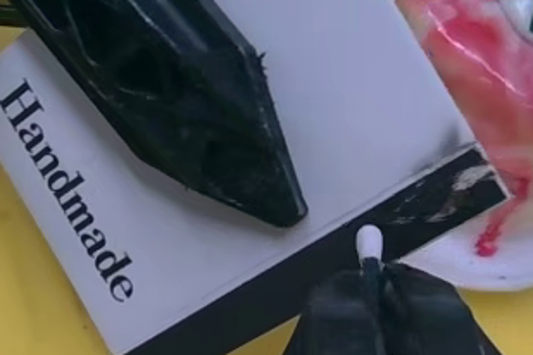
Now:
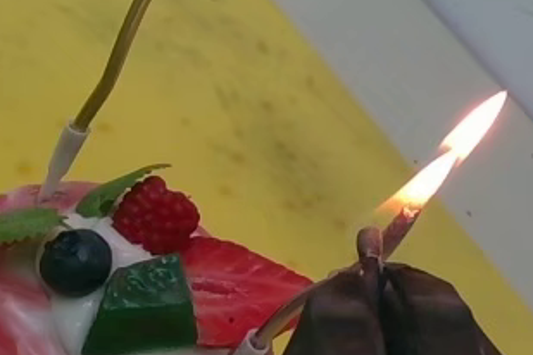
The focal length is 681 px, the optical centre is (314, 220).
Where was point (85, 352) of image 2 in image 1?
[532, 28]
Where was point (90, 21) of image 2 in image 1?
out of view
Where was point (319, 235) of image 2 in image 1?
out of view
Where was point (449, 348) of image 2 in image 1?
on the gripper
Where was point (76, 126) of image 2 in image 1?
out of view
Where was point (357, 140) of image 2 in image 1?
out of view
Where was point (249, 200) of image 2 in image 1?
out of view
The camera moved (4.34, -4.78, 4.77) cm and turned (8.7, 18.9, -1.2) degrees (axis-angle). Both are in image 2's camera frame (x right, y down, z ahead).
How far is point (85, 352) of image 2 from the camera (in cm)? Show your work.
Match in image 1: (532, 28)
Lens distortion: small
With the camera's turn undone = (532, 28) rotated by (-8.7, -18.9, 1.2) degrees = (300, 145)
Disparity in x = 300 - 85 = 215 px
Pixels from centre = 300 - 314 = -14 px
Depth = (focal length × move right - pixels from centre × move ahead) / disparity = (681 × 4.34 - (-14) × 4.77) / 215 = (2955.54 - (-66.78)) / 215 = 3022.32 / 215 = 14.1 cm
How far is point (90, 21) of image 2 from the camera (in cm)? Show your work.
Match in image 1: out of view, so can't triangulate
Depth by eye ≈ 34.1 cm
